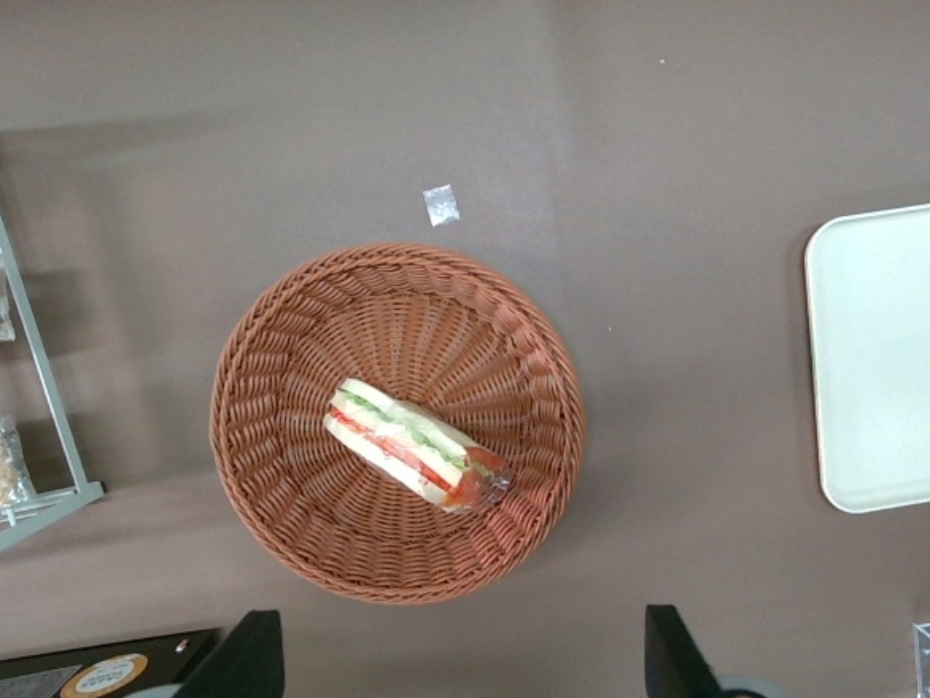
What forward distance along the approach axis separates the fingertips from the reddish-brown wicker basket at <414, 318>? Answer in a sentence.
Measured along the approach axis, the fingertips are short of the reddish-brown wicker basket at <414, 318> by 368 mm.

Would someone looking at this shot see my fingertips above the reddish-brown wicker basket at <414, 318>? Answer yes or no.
No.

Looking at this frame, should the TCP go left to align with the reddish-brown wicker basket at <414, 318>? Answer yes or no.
yes

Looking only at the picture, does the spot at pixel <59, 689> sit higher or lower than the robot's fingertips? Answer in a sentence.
The spot at pixel <59, 689> is lower in the picture.

